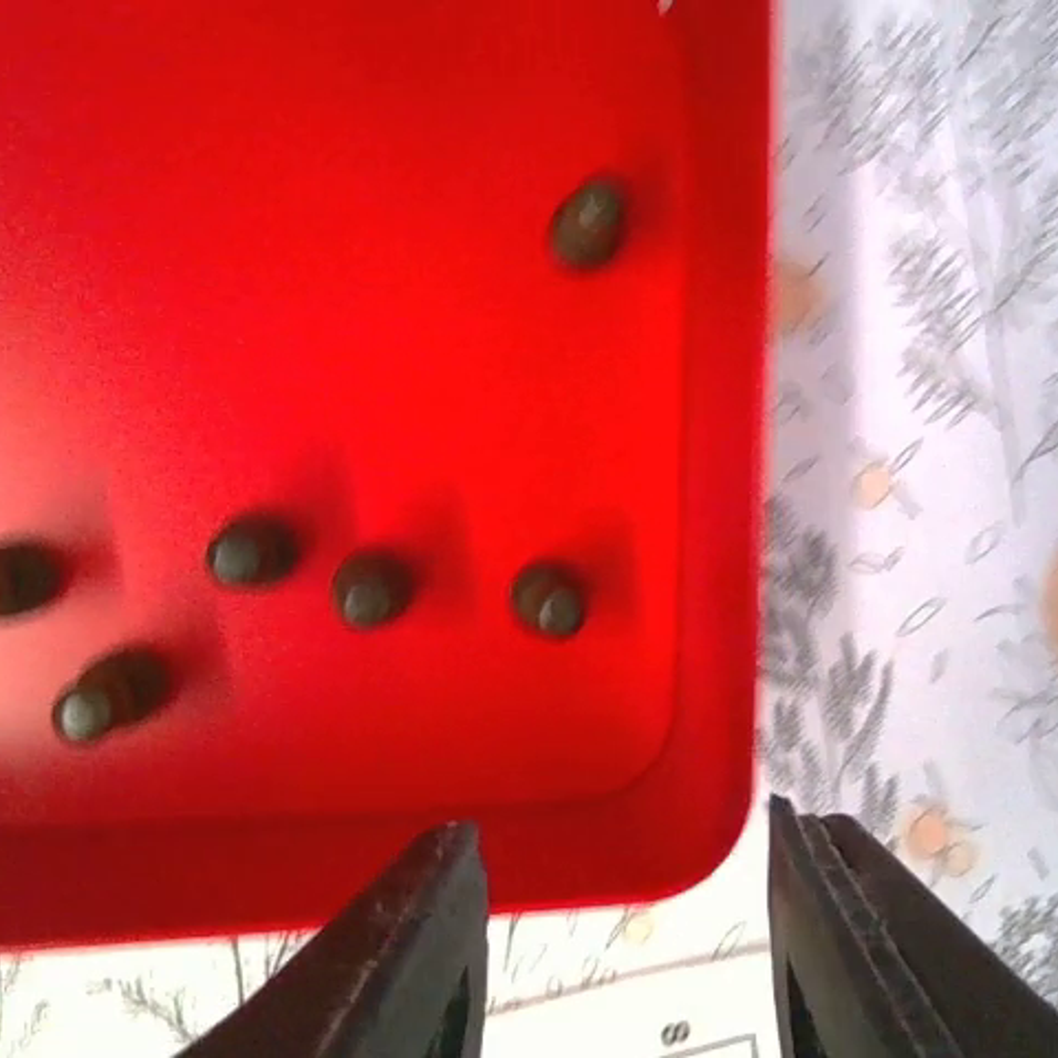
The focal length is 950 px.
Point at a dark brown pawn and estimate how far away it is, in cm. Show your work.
Location: (120, 688)
Edges: (54, 722), (167, 666)
Apparent span = √((167 - 54)² + (722 - 666)²) = 126 px
Real span ≈ 2.3 cm
Depth = focal length · real span / apparent span = 950 · 2.3 / 126 = 17.3 cm
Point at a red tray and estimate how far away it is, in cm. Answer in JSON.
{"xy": [133, 287], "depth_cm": 18.6}
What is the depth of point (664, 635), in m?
0.21
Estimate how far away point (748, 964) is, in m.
0.23
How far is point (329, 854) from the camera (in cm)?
19.0
